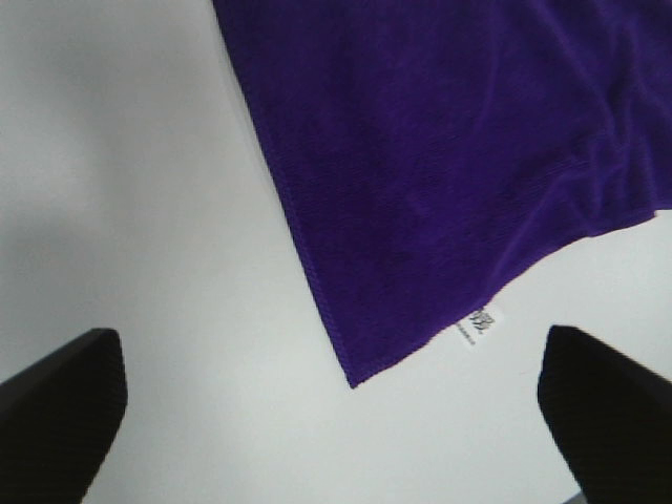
The distance between the camera and the point at (x=638, y=393) comes out to 89 mm.
The point at (x=638, y=393) and the tag at (x=478, y=324) are 179 mm apart.
In this photo, of the point at (x=130, y=39) and the tag at (x=478, y=324), the one closer to the camera is the point at (x=130, y=39).
Measured from the camera, the point at (x=110, y=432) is 113 mm away.
